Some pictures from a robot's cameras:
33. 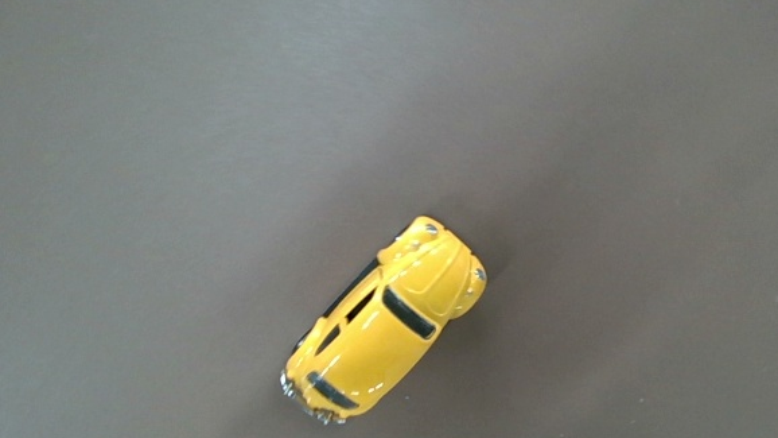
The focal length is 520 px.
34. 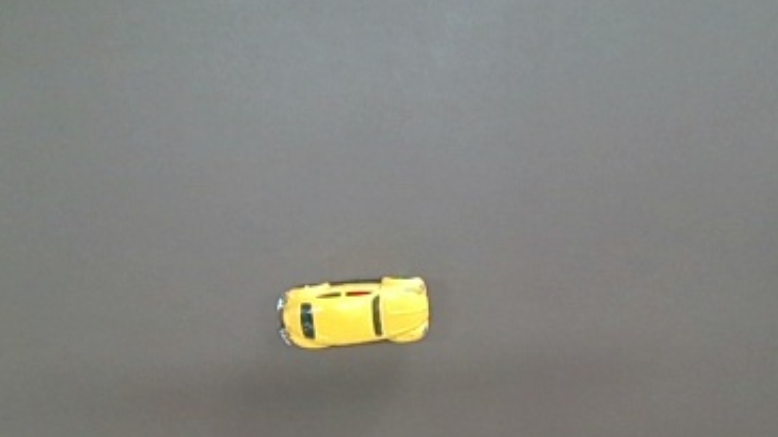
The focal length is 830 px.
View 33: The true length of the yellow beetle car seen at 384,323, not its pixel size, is 10.7 cm.
